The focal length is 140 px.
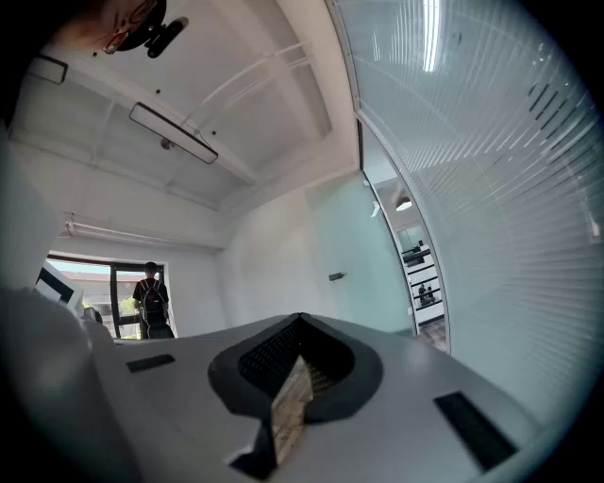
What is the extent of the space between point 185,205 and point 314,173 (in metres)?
2.62

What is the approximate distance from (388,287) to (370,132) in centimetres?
163.5

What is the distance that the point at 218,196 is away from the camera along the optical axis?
117.08 inches

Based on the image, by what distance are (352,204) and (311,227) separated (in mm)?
659

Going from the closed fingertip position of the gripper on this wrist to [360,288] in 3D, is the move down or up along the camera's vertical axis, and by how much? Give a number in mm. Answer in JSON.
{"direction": "down", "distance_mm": 493}

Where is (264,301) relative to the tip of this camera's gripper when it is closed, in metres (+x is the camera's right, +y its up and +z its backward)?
(-0.596, -0.886, -2.096)

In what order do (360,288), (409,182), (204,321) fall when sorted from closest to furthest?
(409,182), (360,288), (204,321)

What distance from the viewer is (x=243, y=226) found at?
8.522ft

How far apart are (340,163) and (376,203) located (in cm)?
97.3

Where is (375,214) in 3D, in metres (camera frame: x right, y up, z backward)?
(0.947, 0.379, -1.707)

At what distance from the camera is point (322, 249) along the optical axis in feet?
6.42

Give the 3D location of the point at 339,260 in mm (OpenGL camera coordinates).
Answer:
(484, -219, -1802)

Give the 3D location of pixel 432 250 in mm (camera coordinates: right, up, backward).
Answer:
(842, -42, -730)

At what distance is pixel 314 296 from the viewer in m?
1.90

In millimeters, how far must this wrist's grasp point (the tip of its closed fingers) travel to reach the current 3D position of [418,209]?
1067

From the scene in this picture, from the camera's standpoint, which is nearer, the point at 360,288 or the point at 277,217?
the point at 360,288

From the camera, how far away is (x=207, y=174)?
2.32 meters

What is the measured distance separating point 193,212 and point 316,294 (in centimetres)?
287.3

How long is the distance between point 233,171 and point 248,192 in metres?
0.57

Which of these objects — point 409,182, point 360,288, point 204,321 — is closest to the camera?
point 409,182

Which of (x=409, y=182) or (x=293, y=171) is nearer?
(x=409, y=182)

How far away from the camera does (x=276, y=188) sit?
2548 mm

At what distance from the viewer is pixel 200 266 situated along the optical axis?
2469mm

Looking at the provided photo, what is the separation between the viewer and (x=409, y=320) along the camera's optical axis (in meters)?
1.36

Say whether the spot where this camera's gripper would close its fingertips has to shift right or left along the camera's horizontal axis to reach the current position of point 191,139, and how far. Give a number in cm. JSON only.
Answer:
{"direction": "left", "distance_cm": 126.7}

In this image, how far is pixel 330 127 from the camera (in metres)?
2.30
